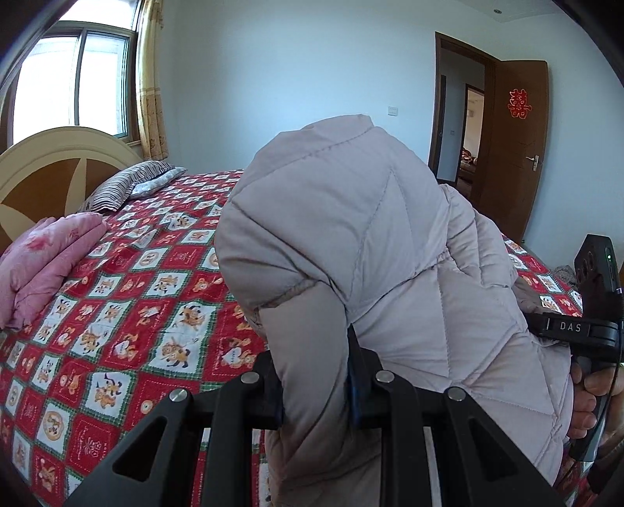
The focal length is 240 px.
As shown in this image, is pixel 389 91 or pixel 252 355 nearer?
pixel 252 355

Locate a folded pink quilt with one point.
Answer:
(47, 258)

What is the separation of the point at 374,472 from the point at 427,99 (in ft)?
8.52

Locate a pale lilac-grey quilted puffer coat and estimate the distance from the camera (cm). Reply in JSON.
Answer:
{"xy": [374, 241], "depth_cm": 11.1}

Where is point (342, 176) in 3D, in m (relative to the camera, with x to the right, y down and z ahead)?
(0.012, -0.040, 0.099)

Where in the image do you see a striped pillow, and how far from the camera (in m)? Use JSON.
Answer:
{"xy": [121, 187], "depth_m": 0.847}

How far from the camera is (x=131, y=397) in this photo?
0.21m

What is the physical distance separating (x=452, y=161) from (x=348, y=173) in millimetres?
4613

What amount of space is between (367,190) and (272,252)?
0.169 feet

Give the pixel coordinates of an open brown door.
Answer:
(511, 149)

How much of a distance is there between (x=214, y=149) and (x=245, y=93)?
0.61 meters

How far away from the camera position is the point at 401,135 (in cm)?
194.3

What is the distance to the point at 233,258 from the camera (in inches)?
3.78

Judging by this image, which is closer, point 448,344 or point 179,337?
point 448,344

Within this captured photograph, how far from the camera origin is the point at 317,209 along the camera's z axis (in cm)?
9.7

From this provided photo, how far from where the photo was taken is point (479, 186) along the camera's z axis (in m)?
2.27

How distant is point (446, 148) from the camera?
11.069ft

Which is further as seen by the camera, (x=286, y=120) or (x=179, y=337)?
(x=286, y=120)

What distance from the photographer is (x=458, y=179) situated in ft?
12.51

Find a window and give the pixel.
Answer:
[75, 82]

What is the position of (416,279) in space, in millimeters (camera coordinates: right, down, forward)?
(62, 6, 138)

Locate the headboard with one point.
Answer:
(50, 163)

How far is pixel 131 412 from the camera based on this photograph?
0.19 m
